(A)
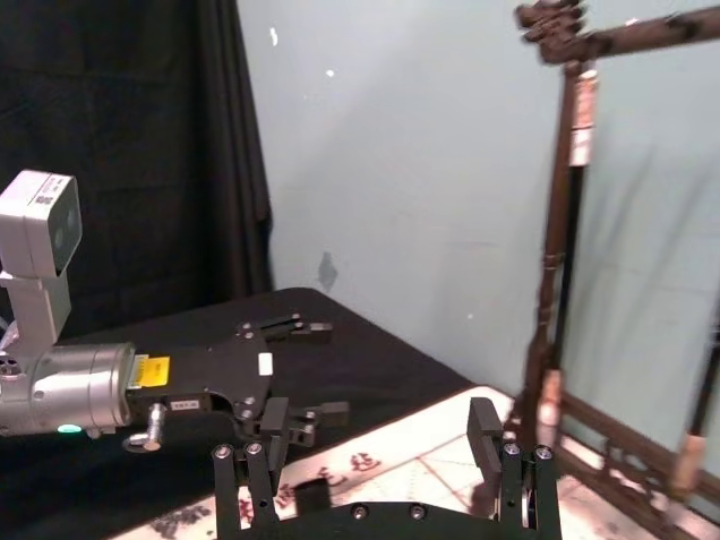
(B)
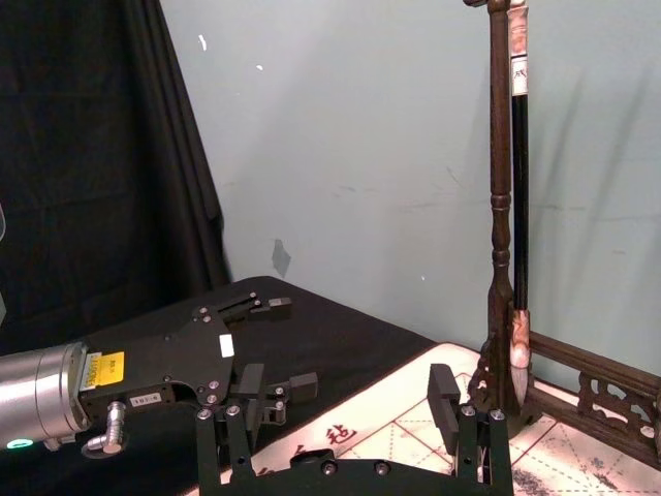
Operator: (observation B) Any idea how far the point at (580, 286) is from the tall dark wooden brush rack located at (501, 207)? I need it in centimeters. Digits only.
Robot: 14.4
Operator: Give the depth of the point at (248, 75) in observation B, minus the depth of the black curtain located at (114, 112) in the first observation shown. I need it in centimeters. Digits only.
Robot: -12.0
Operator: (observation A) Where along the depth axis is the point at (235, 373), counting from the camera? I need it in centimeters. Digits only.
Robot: 30.2
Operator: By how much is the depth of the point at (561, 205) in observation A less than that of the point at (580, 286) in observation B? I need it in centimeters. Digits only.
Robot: 7.3
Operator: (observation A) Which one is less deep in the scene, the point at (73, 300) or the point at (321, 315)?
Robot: point at (321, 315)
